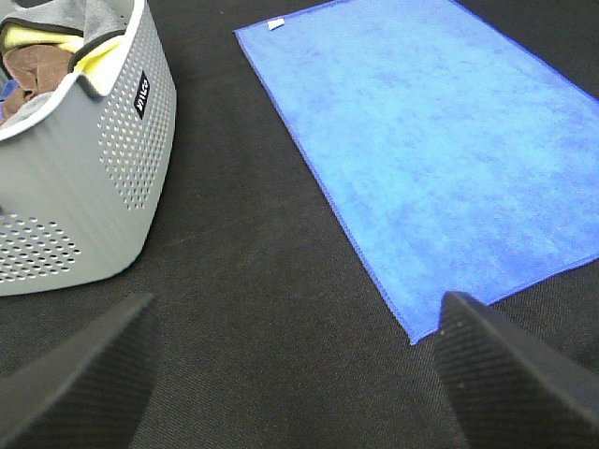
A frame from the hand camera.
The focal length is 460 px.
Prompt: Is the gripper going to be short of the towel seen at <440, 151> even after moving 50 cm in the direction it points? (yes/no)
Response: No

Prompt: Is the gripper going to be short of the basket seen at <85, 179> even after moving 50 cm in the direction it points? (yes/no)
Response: No

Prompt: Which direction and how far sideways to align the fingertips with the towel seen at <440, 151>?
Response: Best guess: 164 mm right.

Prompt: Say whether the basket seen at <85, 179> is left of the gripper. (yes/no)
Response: Yes

